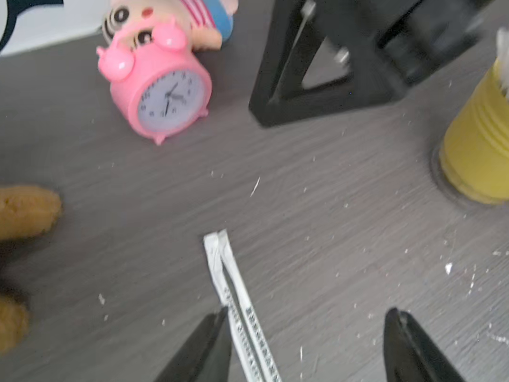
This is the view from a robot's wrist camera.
Would you be wrong to say the pink alarm clock is in neither the centre nor the right of the picture?
Options: no | yes
Answer:
no
Cropping away the half of the image with the pink alarm clock, which half would be kept, right or left?
Options: left | right
Answer:
right
